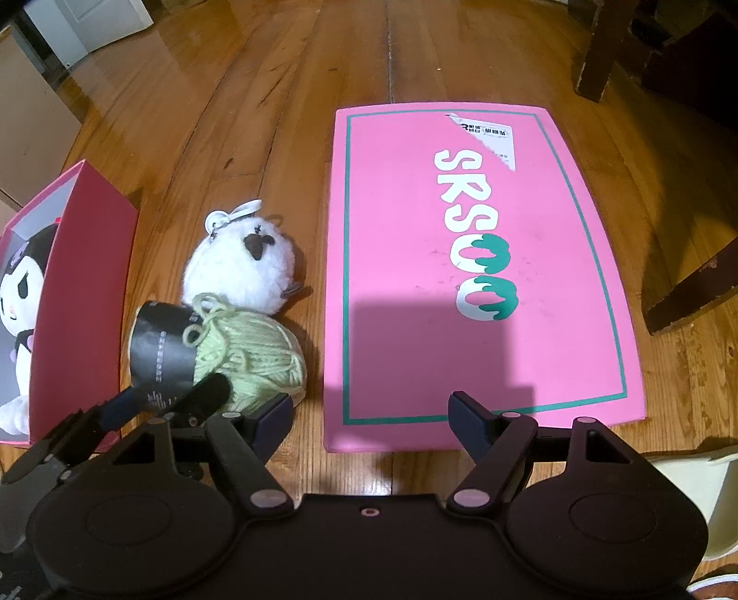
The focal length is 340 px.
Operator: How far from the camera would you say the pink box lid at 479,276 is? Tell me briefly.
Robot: Estimated at 19.6 centimeters.
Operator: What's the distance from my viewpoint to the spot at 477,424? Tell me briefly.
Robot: Estimated at 10.0 centimeters.
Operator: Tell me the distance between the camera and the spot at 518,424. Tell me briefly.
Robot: It's roughly 8.6 centimeters from the lens.
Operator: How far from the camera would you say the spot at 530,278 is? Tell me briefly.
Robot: 19.1 centimeters or so.
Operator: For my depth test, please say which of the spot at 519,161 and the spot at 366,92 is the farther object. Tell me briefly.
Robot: The spot at 366,92, by depth.
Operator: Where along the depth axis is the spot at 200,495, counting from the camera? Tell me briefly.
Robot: It's roughly 5.4 centimeters from the lens.
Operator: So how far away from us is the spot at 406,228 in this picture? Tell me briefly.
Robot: 21.2 centimeters from the camera.
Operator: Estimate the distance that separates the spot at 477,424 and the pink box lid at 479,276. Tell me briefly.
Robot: The distance is about 11.6 centimeters.
